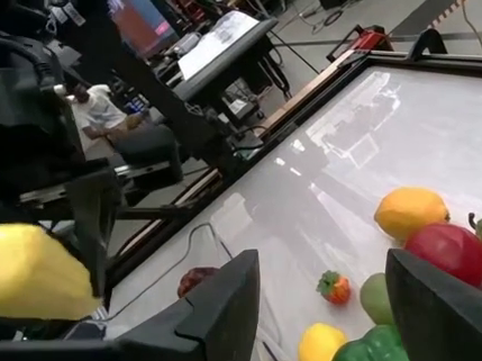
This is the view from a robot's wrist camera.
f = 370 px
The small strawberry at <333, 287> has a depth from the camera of 38.6 centimeters.
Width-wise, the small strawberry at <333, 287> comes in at 3.6 centimeters.
